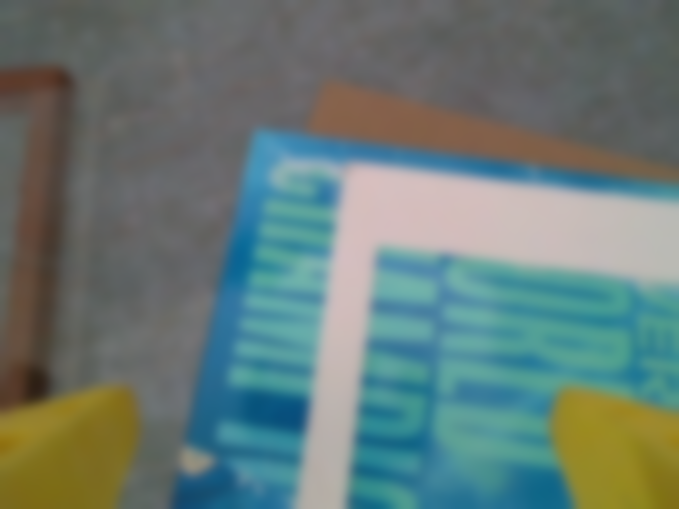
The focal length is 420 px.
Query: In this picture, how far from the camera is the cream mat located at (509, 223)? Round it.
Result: 9 in
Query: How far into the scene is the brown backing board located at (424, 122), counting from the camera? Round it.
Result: 10 in
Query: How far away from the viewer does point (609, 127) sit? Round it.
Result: 10 in
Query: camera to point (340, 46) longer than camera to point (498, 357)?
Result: yep
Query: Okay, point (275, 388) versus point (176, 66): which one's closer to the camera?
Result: point (275, 388)
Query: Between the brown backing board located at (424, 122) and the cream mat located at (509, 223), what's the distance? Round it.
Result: 3 in
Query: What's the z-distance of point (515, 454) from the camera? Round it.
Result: 8 in
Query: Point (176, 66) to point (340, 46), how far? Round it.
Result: 4 in
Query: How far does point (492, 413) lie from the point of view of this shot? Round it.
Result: 8 in
